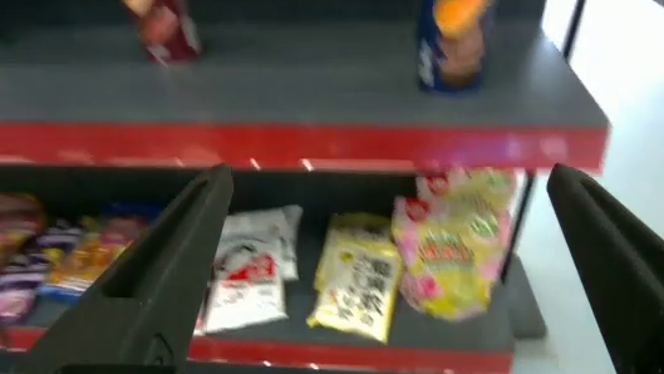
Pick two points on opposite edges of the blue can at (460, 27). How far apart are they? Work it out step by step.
True span: about 6.4 cm
Endpoints: (417, 23), (489, 31)
Span in the image = sqrt((489 - 417)^2 + (31 - 23)^2) = 72 px
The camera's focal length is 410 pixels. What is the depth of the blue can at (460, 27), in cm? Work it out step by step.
Distance from the camera = focal length * true span / span in the image = 410 * 6.4 / 72 = 36.4 cm
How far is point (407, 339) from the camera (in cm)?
66.1
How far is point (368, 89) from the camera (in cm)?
43.0
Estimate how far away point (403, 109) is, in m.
0.393
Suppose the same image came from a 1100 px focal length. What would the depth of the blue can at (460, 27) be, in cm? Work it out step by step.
Distance from the camera = focal length * true span / span in the image = 1100 * 6.4 / 72 = 97.8 cm
